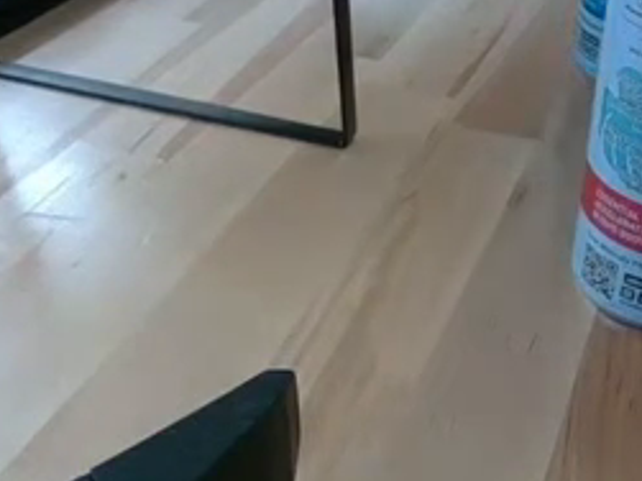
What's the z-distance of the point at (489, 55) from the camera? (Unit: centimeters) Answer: 40.4 cm
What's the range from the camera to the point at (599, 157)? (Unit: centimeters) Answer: 23.3 cm
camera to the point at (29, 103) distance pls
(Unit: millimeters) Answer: 391 mm
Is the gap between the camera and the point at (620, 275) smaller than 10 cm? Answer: no
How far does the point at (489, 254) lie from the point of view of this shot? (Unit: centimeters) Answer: 28.5 cm
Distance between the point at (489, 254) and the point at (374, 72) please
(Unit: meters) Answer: 0.144 m
